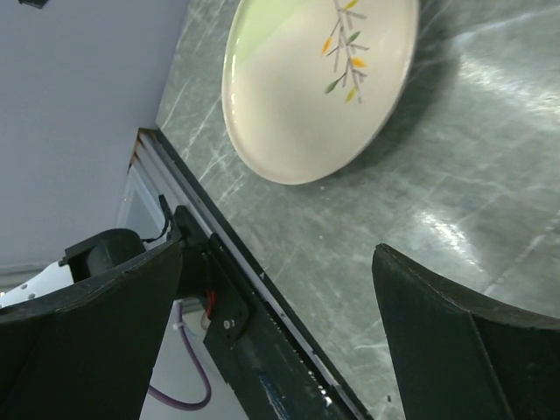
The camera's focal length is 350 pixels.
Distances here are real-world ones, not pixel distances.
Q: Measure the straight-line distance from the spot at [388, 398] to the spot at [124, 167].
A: 55.6 centimetres.
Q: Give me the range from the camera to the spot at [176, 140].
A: 50.9 centimetres.
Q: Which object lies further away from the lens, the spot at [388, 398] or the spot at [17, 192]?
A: The spot at [17, 192].
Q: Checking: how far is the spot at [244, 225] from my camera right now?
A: 39.3 centimetres.
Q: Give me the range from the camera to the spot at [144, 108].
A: 56.7 centimetres.
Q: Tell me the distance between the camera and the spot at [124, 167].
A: 61.5 centimetres.
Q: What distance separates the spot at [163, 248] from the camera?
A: 13.2 centimetres.
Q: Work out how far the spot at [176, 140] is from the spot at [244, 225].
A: 20.3 centimetres.
